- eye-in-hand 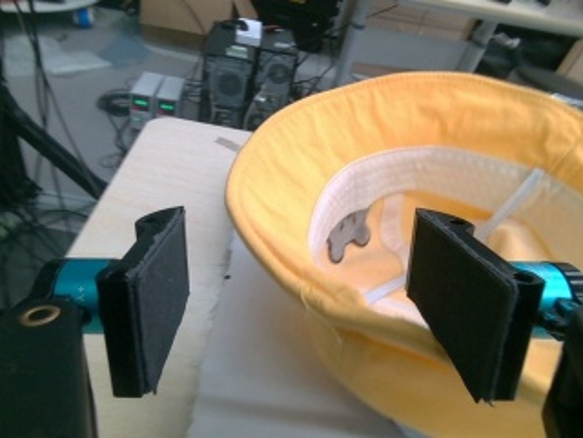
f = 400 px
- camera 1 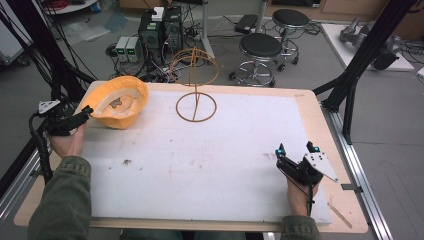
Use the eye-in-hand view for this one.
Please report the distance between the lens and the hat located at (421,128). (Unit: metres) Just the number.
0.240
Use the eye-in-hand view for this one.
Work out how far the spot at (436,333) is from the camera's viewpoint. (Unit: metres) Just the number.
0.094
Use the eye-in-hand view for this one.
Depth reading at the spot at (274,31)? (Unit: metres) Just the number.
1.642
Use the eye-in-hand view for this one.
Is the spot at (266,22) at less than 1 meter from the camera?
No
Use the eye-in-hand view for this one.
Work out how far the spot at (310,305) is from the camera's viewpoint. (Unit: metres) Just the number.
0.104
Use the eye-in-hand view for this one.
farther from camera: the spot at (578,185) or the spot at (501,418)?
spot at (578,185)
